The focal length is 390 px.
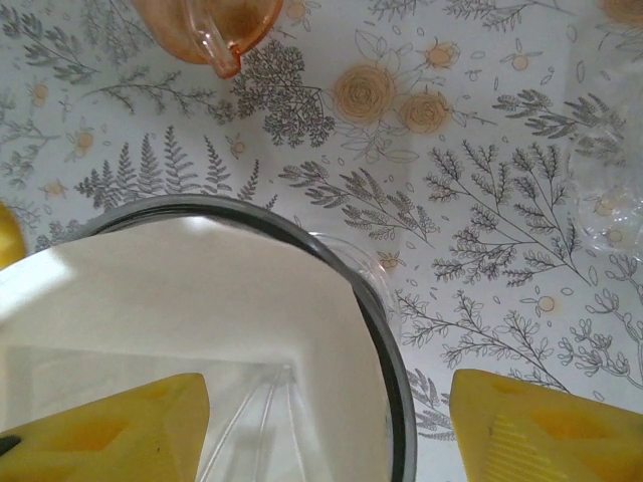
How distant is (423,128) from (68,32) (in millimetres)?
283

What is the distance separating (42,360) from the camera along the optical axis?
10.1cm

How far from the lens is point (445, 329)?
0.793ft

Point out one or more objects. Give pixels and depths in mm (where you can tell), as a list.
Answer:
- pale desk [483,182]: 242 mm
- paper coffee filter [202,300]

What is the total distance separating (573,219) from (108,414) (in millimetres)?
251

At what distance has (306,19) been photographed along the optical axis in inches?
10.55

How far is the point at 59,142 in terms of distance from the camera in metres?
0.300

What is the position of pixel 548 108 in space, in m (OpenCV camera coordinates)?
(0.136, -0.080, 0.237)

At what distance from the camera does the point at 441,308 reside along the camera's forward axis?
24.3cm

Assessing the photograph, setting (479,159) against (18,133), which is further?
(18,133)

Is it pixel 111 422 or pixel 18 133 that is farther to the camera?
pixel 18 133

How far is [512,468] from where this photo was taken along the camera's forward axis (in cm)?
6.6

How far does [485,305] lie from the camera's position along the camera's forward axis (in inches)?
9.37

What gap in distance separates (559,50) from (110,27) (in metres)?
0.317

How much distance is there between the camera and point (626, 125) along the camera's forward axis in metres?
0.227

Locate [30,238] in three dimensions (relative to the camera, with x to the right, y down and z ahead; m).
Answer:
(-0.228, -0.002, 0.301)

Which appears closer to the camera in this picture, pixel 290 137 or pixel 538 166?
pixel 538 166
